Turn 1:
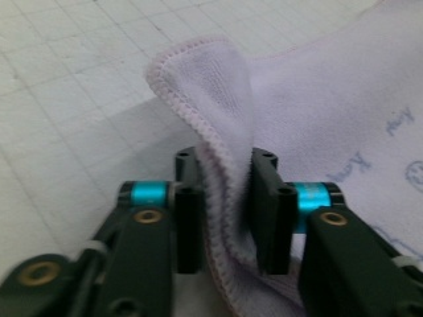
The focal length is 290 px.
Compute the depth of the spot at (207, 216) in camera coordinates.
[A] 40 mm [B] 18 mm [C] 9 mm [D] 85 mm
D
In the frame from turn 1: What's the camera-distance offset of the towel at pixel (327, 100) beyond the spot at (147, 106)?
28 mm.
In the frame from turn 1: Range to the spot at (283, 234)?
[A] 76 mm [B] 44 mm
A
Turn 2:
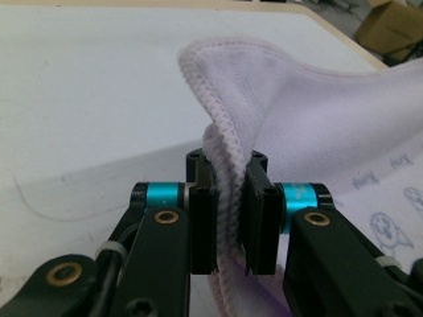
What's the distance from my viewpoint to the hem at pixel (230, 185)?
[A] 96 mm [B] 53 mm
A
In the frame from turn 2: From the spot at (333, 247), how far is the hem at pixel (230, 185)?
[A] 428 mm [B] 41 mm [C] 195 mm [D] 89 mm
B
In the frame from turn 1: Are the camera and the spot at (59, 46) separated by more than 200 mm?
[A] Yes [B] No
B
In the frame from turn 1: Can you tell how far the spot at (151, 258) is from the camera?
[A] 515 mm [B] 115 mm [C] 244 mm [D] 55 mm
D
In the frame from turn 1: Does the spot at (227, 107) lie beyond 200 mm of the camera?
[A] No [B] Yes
A
